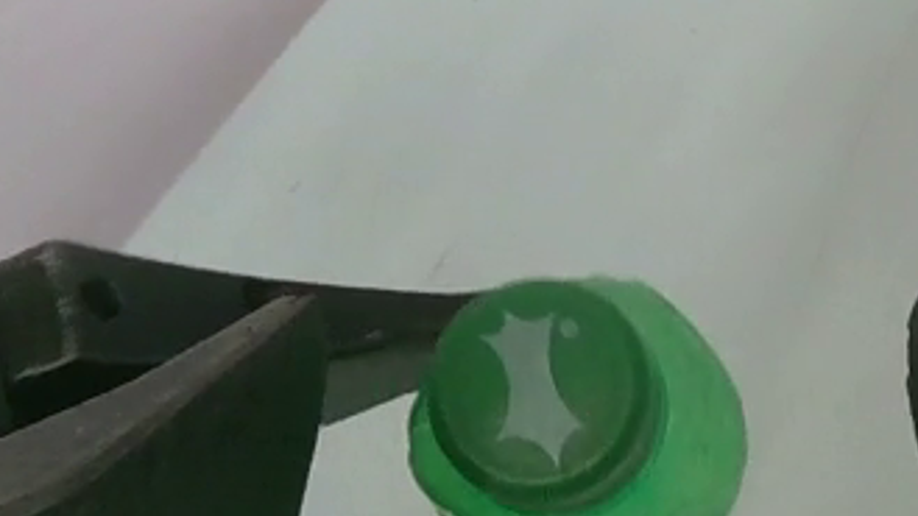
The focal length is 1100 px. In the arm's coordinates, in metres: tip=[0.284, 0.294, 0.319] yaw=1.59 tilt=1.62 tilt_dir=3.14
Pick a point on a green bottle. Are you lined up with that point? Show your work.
Green bottle: pixel (573, 416)
Spot straight below the gripper: (616, 328)
Error right in the picture ≈ -0.007 m
Error up in the picture ≈ -0.012 m
Picture right, in the arm's axes = (cos(yaw), sin(yaw)) = (cos(1.59), sin(1.59)) = (-0.019, 1.000)
Picture up, in the arm's axes = (-sin(yaw), cos(yaw)) = (-1.000, -0.019)
Move = error right · picture right + error up · picture up = -0.007 · (-0.019, 1.000) + (-0.012) · (-1.000, -0.019) = (0.012, -0.007) m
New position = tip + move = (0.284, 0.294) + (0.012, -0.007) = (0.296, 0.287) m
Length of the move = √(0.012² + (-0.007)²) = 0.014 m
Lined up (within 0.02 m)? 0.014 < 0.02, so yes
